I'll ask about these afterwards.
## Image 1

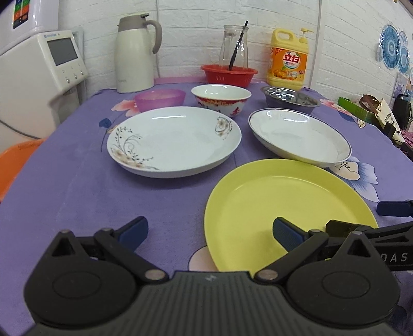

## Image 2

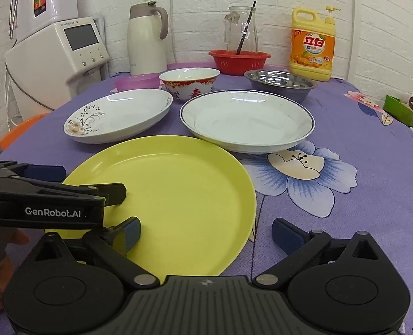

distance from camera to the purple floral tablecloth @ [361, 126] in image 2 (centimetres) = 29
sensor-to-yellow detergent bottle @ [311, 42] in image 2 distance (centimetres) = 48
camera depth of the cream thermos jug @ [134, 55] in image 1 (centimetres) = 46
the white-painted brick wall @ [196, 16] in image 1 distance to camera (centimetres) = 51
